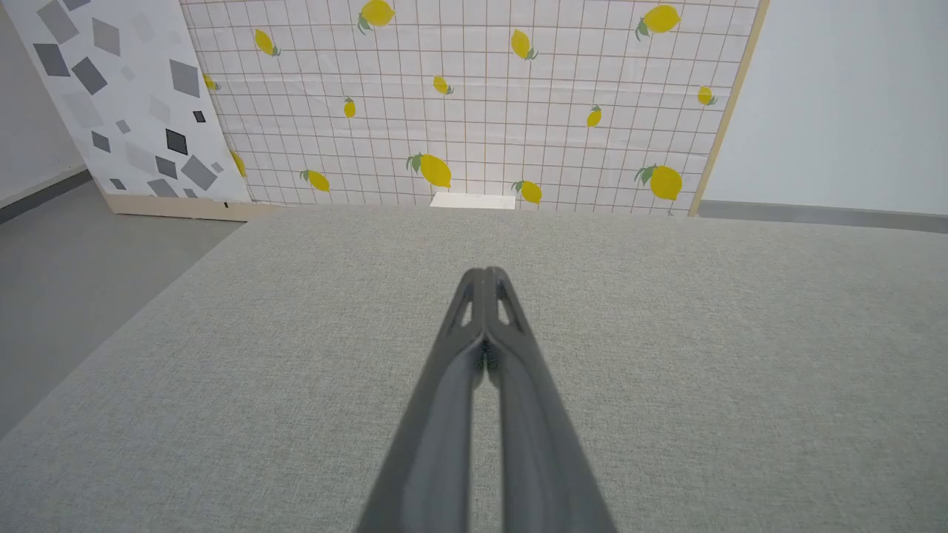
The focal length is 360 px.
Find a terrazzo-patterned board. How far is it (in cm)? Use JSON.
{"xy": [544, 101], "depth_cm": 83.9}
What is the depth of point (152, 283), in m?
0.943
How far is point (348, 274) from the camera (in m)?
0.344
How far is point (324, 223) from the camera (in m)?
0.441
